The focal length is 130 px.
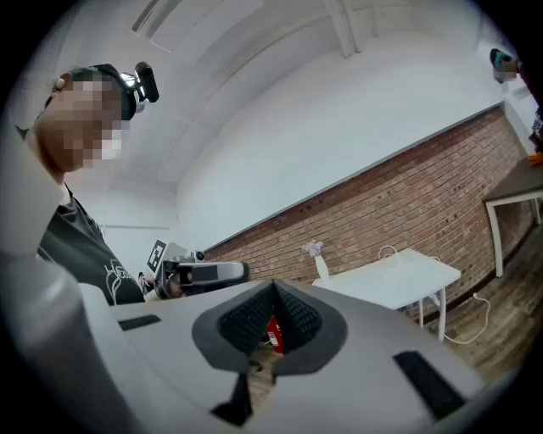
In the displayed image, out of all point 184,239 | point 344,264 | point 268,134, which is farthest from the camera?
point 184,239

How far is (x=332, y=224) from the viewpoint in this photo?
103.5cm

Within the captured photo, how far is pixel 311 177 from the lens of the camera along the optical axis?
3.305 feet

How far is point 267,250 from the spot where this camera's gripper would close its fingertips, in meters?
1.293

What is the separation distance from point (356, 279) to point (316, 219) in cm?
57.7

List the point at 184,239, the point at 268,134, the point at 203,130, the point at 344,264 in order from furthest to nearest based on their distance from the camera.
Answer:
the point at 184,239 → the point at 203,130 → the point at 268,134 → the point at 344,264

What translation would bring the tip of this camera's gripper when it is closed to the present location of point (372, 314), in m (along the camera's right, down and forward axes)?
(0.057, -0.004, -0.061)

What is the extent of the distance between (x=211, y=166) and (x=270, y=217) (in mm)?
1359

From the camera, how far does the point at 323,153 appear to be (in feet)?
3.145

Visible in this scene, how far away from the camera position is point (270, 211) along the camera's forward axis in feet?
3.935

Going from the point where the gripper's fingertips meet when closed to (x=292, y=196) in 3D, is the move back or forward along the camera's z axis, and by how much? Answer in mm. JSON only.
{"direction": "forward", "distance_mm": 984}

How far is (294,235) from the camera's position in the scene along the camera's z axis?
1.211 meters

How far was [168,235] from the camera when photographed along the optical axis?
2.201 m

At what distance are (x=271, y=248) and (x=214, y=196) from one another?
110.2 centimetres

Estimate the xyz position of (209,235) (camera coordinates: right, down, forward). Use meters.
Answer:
(-0.893, 0.262, 1.708)

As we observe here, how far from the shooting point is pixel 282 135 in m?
1.186

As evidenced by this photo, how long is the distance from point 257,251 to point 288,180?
85.3 cm

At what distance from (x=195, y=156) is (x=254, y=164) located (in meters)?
1.633

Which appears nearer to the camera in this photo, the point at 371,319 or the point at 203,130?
the point at 371,319

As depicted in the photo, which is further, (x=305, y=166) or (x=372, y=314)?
(x=305, y=166)

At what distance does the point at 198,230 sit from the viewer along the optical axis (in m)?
1.894

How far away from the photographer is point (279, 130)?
120.8 cm

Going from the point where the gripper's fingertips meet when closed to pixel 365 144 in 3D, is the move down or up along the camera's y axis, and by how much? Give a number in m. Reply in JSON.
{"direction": "up", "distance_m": 0.610}

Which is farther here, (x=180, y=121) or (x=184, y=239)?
(x=184, y=239)

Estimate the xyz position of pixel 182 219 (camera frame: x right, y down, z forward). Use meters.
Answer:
(-1.823, 0.064, 2.291)

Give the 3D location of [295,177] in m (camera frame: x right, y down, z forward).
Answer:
(0.199, -0.343, 1.082)

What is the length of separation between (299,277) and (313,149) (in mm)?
1178
